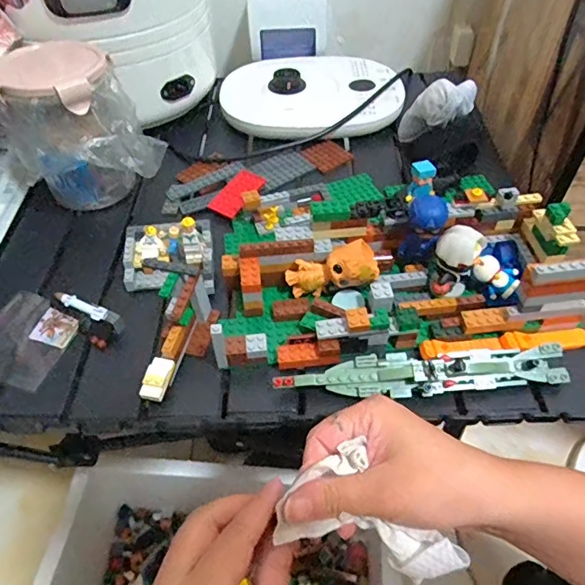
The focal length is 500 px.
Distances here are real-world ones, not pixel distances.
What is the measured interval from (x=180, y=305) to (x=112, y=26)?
0.33 meters

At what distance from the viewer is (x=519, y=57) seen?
2.028ft

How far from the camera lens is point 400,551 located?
28.1cm

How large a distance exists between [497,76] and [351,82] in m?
0.20

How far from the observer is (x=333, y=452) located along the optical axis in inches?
11.71

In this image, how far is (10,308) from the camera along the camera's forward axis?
0.44 m

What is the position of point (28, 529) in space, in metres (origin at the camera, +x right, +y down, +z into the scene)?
(-0.396, 0.356, 0.746)

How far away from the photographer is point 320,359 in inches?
15.40

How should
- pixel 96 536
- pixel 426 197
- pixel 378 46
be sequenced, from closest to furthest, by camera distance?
pixel 426 197
pixel 96 536
pixel 378 46

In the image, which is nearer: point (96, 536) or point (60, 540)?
point (60, 540)

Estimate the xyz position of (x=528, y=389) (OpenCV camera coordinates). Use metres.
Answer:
(0.179, 0.074, 0.377)

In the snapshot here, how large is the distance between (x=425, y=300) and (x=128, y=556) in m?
0.58

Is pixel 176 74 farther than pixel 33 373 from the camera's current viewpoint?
Yes

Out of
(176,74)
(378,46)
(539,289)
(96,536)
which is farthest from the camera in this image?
(378,46)

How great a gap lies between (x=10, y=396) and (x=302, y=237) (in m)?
0.27

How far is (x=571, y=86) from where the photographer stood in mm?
497

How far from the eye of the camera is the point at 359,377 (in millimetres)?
377

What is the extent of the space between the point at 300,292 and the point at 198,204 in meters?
0.17

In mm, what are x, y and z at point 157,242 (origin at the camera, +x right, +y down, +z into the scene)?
(-126, -46, 464)

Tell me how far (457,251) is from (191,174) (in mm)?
317

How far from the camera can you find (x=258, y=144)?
620mm

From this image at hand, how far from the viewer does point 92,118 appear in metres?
0.46
